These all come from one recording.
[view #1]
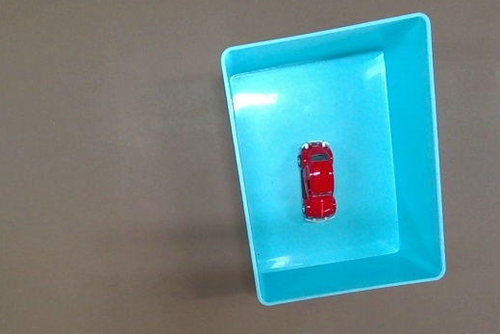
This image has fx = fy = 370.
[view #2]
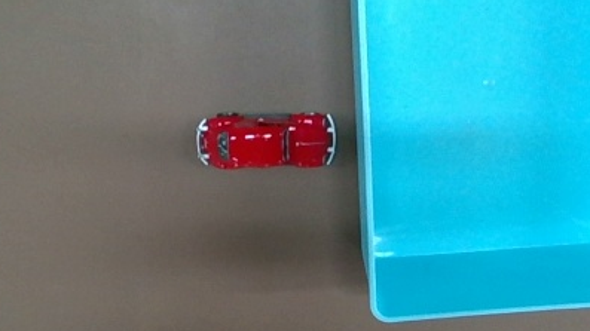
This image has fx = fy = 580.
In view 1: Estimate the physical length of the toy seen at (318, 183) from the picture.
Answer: 10.9cm
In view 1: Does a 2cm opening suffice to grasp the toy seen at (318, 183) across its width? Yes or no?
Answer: no
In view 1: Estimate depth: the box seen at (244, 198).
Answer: 46.8cm
